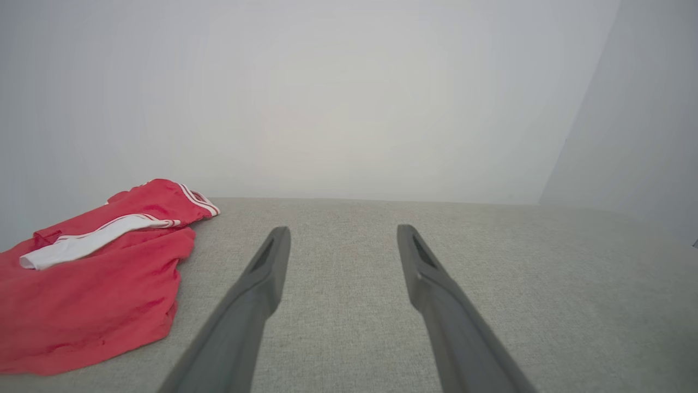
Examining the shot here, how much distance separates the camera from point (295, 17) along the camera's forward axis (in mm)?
500

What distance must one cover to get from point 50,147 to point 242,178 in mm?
386

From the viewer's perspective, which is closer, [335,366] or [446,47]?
[335,366]

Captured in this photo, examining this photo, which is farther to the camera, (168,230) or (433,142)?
(433,142)

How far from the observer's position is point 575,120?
0.659 m

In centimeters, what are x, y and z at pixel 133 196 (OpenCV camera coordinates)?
(-29.5, 1.1, 36.2)

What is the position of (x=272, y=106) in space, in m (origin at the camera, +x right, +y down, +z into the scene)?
(-0.157, -0.173, 0.561)

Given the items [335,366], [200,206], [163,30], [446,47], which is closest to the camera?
[335,366]

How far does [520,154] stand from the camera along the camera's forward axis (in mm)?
718

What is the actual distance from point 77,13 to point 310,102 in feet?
1.423

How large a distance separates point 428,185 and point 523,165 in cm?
28.0

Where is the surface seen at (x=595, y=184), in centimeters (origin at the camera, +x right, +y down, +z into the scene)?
(59.9, -1.1, 61.8)

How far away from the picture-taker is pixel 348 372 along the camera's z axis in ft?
0.681

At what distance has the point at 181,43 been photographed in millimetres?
484

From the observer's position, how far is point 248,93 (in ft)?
1.779

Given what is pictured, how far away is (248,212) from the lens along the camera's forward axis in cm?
40.0

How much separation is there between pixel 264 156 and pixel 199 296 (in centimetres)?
38.8

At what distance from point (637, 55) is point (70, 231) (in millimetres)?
1066

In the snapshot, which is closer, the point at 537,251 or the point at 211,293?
the point at 211,293

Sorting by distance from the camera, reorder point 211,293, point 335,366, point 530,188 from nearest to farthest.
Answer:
point 335,366 < point 211,293 < point 530,188

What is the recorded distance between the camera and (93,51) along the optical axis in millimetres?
462

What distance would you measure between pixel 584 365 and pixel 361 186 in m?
0.517

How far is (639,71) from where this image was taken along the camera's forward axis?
52.8 cm
